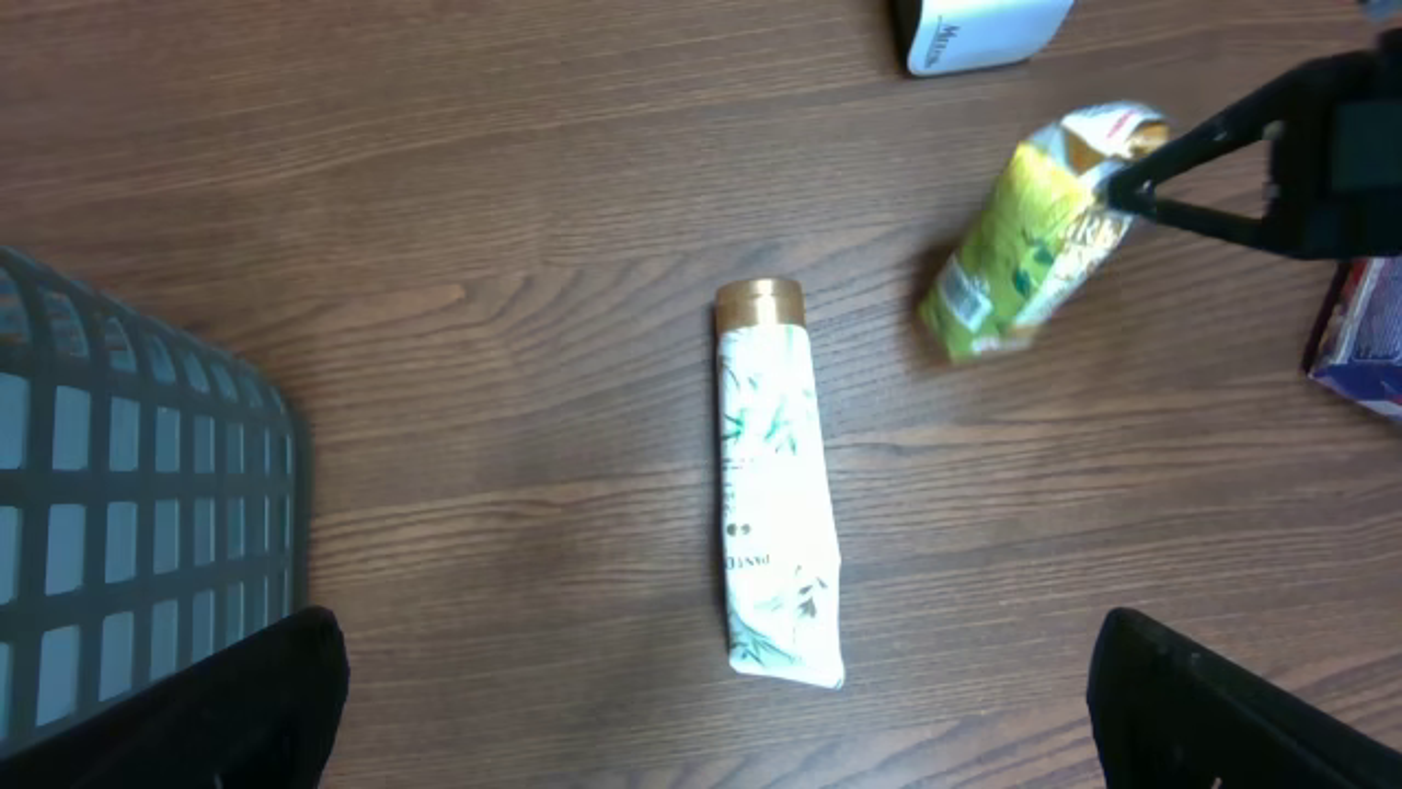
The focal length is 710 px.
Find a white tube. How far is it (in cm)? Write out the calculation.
Pixel: (772, 483)
Opposite edges: (758, 278), (789, 681)
Apparent span = √((789 − 758)² + (681 − 278)²) = 404 px
True span ≈ 20.5 cm
Depth = focal length × true span / apparent span = 710 × 20.5 / 404 = 36.0 cm
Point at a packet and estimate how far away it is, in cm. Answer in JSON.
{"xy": [1026, 259], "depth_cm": 31.7}
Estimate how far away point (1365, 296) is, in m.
0.41
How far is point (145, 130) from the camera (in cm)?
41.8
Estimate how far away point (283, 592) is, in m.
0.35
